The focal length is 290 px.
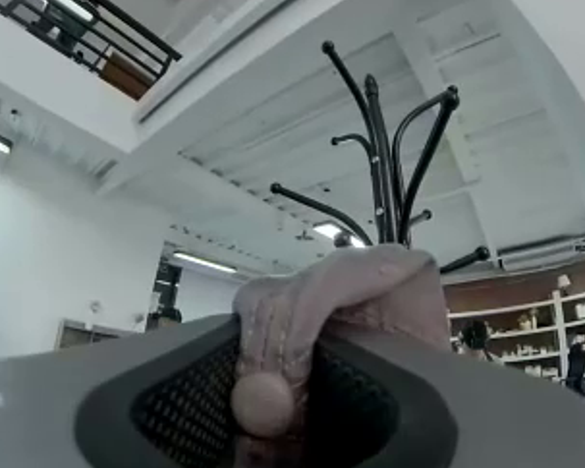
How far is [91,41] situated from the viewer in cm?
194.1

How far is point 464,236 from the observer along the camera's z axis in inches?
132.48

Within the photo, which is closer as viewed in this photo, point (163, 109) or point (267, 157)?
point (163, 109)

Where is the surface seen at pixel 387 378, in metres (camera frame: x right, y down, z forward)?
(0.025, 0.039, 0.077)

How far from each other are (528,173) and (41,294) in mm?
4551

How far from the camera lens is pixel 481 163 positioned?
207.8 cm

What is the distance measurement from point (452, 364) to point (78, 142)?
2.53 meters

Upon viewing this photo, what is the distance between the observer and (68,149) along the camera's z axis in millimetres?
2312

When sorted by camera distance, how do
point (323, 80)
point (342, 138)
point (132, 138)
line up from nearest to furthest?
1. point (342, 138)
2. point (323, 80)
3. point (132, 138)

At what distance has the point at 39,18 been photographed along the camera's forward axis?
155.8cm

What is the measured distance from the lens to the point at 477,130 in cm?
175.7

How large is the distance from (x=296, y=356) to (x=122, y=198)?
11.349 feet

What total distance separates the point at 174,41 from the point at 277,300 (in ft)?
14.97

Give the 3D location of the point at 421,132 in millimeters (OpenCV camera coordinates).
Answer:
(898, -665, 1834)

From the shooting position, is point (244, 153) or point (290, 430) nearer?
point (290, 430)

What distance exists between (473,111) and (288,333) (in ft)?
6.73

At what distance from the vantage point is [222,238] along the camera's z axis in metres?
4.26

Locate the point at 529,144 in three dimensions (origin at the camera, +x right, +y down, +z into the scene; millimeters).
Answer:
(1796, -587, 1799)

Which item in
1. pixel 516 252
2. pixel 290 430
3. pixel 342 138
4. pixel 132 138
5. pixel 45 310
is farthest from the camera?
pixel 516 252

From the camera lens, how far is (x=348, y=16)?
894 mm

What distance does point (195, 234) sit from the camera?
4.18m

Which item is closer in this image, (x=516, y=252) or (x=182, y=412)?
(x=182, y=412)

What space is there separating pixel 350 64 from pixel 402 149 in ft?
2.87
